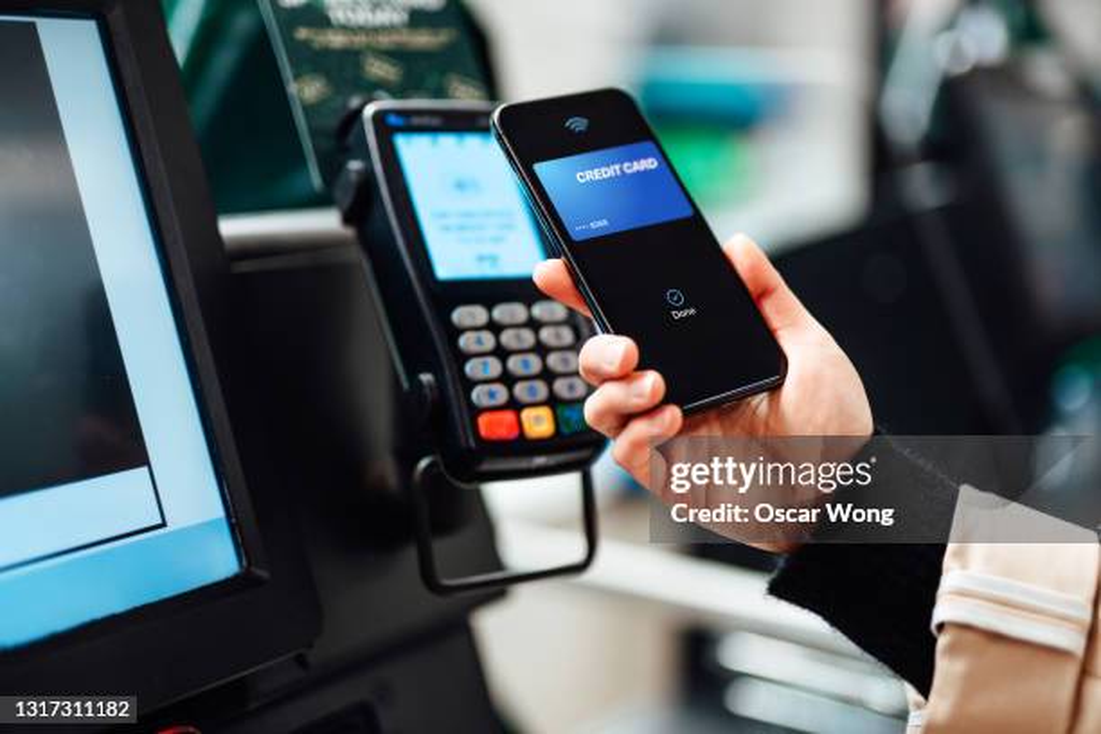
The card payment terminal sits 753 mm from the camera.
The camera sees the smartphone at a depth of 723 mm.
The z-distance from the camera to the spot at pixel [743, 375] is 712 mm.
The camera sees the spot at pixel [1058, 598] at a depth of 697 mm.
